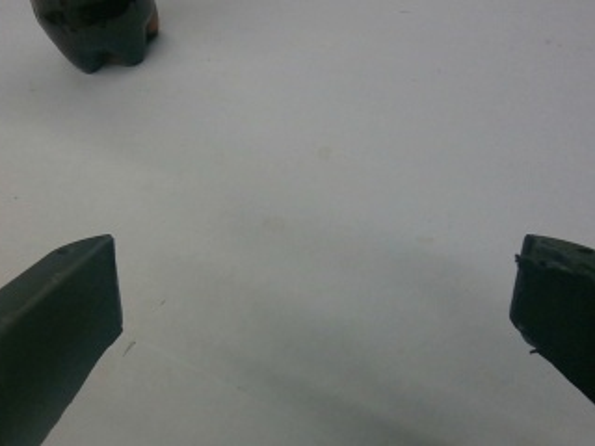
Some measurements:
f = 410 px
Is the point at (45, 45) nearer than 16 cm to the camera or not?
no

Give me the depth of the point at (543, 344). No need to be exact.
Somewhere near 8 cm.

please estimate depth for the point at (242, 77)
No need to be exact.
Around 23 cm.

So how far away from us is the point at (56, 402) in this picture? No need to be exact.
About 7 cm.

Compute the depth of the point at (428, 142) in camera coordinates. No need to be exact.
Its depth is about 19 cm.

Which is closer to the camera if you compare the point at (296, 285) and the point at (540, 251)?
Should be the point at (540, 251).

